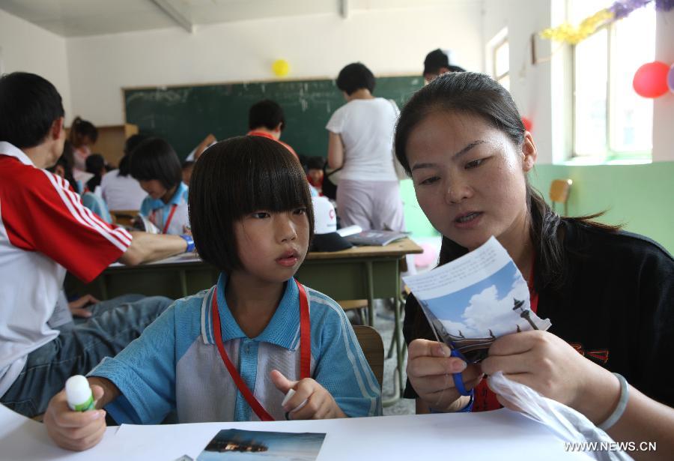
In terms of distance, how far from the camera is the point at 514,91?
531cm

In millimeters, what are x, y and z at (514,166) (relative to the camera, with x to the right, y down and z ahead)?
(296, -107, 803)

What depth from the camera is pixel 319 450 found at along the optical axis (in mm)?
577

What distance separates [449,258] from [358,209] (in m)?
2.19

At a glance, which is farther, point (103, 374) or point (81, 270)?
point (81, 270)

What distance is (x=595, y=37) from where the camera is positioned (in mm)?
3943

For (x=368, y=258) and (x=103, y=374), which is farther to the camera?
(x=368, y=258)

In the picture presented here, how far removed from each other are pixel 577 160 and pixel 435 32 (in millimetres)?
3256

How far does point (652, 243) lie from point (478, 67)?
251 inches

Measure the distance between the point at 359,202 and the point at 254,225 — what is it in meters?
2.24

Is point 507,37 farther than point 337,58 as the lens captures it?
No

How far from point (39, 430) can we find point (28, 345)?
78 cm

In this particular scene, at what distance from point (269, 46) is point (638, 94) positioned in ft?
16.7

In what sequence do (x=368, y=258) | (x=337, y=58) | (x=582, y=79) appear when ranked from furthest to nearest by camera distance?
(x=337, y=58)
(x=582, y=79)
(x=368, y=258)

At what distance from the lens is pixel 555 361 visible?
1.87ft

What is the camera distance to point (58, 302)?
1589 millimetres

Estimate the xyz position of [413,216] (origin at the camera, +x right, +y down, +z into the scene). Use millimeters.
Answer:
(1101, -204, 6883)

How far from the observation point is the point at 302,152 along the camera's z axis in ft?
22.5

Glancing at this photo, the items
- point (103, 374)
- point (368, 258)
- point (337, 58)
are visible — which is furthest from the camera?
point (337, 58)

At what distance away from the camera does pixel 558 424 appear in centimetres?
56

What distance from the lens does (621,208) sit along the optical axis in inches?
128

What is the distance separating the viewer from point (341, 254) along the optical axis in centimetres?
203

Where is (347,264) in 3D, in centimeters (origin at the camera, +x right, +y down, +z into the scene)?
(5, 15, 214)
